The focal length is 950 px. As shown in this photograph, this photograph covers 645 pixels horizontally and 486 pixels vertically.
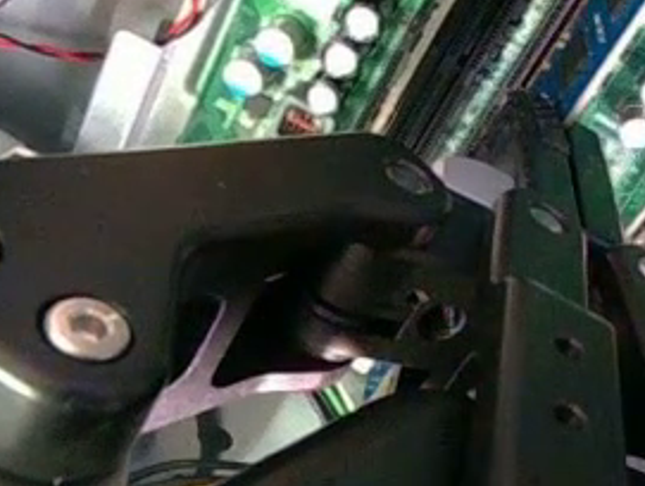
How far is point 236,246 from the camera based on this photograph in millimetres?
99

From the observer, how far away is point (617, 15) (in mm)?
168

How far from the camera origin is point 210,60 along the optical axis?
20.2 centimetres

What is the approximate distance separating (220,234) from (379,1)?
3.47 inches

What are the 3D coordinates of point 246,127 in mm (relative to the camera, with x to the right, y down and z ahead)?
(-15, -24, 202)

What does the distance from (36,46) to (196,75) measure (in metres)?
0.039

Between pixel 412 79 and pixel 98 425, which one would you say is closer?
pixel 98 425

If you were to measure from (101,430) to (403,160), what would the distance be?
0.059m

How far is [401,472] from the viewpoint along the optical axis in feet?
0.266

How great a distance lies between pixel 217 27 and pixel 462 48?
2.19 inches

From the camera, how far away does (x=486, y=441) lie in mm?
82

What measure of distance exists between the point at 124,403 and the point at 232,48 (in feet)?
0.433

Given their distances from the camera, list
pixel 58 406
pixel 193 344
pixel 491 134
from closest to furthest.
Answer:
1. pixel 58 406
2. pixel 193 344
3. pixel 491 134

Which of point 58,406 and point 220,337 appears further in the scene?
point 220,337

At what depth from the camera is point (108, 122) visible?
0.219 m

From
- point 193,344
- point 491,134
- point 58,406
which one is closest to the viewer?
point 58,406

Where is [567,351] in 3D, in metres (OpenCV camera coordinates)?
(0.025, 0.011, 0.095)

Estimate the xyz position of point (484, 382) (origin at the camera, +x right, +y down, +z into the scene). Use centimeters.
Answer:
(1.6, 1.4, 9.2)

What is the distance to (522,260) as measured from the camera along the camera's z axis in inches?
4.39

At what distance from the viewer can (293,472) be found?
3.07 inches

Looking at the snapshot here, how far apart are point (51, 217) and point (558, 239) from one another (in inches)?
2.48

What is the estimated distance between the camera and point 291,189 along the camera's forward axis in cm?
10.7

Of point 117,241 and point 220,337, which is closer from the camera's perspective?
point 117,241
